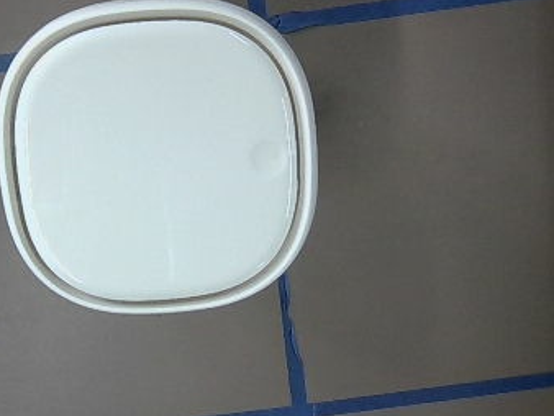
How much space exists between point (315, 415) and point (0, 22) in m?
0.304

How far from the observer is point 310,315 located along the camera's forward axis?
469 millimetres

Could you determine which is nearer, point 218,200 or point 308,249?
point 218,200

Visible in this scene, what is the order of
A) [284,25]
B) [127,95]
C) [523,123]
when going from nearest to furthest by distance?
[127,95], [284,25], [523,123]

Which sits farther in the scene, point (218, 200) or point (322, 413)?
point (322, 413)

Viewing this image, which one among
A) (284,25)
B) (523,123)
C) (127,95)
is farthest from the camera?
(523,123)

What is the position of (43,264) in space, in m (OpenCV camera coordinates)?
(-0.097, 0.024, 0.308)

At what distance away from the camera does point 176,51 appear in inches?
11.54

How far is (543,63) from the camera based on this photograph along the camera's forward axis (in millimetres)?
449

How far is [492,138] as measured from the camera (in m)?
0.456

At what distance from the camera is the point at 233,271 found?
0.316 m

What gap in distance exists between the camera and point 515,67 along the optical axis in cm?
44.8

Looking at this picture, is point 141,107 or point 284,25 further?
point 284,25

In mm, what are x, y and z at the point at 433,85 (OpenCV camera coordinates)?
(89, -71, 445)

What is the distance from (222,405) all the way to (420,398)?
124 millimetres

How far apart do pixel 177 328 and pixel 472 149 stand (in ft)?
0.673

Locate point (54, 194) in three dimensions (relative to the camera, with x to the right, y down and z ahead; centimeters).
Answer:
(-9.0, -0.6, 30.0)

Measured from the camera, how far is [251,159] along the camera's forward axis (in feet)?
1.007

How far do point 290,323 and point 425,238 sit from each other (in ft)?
0.314

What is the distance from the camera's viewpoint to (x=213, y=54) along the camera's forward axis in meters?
0.295

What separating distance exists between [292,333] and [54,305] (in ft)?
0.478

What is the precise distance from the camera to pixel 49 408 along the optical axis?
0.465 meters

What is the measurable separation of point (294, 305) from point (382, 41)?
0.165 m
